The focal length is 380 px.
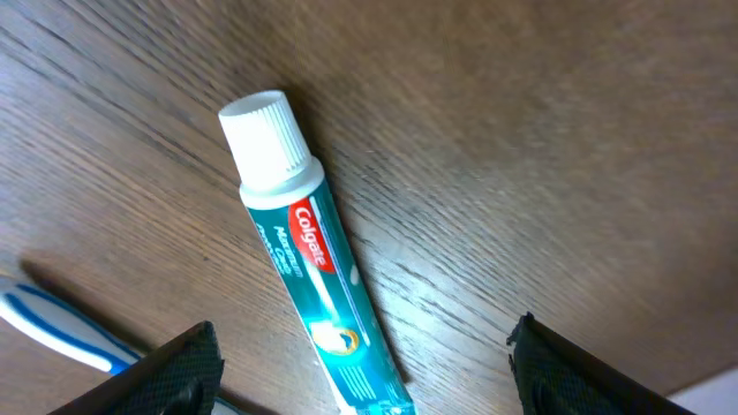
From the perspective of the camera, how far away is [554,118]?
10.3 cm

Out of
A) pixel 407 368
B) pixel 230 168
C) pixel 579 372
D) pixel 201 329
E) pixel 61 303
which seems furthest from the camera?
pixel 407 368

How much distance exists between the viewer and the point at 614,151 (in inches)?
4.30

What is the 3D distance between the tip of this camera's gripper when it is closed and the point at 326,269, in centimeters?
2.2

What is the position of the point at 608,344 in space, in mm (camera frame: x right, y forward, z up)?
(99, 154, -57)

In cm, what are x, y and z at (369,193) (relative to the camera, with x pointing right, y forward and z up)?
(0.0, 11.4, 0.5)

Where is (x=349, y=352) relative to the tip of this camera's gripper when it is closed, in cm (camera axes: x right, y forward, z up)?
(-0.6, 2.9, -1.4)

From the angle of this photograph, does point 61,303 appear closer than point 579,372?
No

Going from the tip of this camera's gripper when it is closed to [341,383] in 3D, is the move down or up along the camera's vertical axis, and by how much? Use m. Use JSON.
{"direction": "down", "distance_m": 0.031}

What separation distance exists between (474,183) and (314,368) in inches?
4.04

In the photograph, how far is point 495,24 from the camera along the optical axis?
0.091m

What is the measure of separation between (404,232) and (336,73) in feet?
0.176

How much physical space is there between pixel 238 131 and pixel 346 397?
4.37 inches

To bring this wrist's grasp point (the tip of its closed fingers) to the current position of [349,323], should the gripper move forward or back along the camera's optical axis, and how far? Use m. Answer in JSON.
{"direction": "forward", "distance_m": 0.022}

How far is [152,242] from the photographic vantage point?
0.122m

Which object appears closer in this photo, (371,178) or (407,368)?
(371,178)

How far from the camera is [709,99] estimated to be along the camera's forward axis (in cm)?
10.2

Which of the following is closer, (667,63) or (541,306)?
(667,63)

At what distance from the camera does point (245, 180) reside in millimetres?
93

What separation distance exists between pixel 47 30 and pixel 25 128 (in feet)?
0.096

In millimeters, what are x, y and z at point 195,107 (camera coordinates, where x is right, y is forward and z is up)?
(-47, 100, 27)

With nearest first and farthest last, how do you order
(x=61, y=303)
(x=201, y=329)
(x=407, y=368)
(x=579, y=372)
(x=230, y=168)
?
(x=579, y=372), (x=201, y=329), (x=230, y=168), (x=61, y=303), (x=407, y=368)

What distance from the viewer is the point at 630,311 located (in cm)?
14.4

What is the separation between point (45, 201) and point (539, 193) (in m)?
0.152

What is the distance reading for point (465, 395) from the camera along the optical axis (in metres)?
0.170

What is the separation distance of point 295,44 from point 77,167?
2.92 inches

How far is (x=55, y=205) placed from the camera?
11.4 cm
